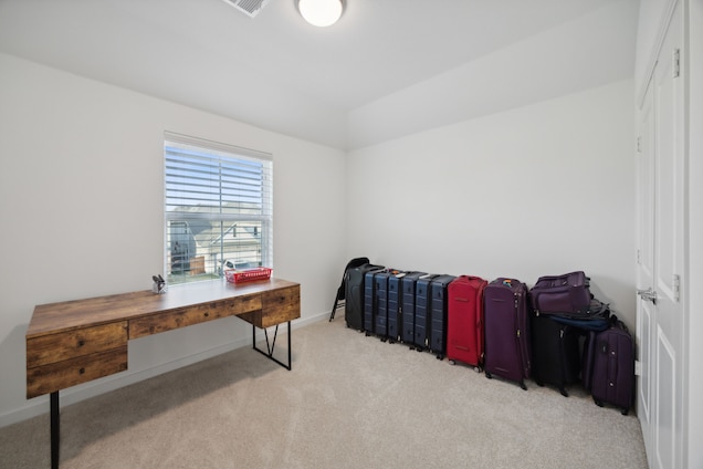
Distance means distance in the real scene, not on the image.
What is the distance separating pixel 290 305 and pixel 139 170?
176cm

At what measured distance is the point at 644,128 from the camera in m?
1.76

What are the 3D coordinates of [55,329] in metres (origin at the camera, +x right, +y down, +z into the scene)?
(-1.62, 0.52, 1.50)

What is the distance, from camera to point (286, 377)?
2.42 meters

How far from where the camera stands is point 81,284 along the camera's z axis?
2.11 m

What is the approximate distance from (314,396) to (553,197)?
2793 mm

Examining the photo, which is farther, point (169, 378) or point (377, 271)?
point (377, 271)

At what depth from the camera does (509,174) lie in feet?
9.39

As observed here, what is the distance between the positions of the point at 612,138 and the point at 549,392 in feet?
7.15

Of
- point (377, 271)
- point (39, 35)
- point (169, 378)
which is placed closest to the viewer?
point (39, 35)

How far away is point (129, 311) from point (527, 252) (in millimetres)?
3398

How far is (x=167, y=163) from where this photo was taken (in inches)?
102

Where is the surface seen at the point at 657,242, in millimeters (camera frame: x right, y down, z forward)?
(1574, 43, 1410)

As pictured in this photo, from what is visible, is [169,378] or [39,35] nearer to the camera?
[39,35]

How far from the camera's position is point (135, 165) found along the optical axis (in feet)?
7.70

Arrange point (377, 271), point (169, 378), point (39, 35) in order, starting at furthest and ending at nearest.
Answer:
point (377, 271)
point (169, 378)
point (39, 35)

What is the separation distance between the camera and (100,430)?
181 cm

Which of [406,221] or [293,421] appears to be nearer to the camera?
[293,421]

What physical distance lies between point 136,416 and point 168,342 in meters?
0.67

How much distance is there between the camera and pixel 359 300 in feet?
11.2

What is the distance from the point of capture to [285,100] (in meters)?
3.06

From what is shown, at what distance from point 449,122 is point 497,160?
0.74 meters

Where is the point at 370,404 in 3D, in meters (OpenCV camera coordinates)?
(0.15, 1.29, 2.07)
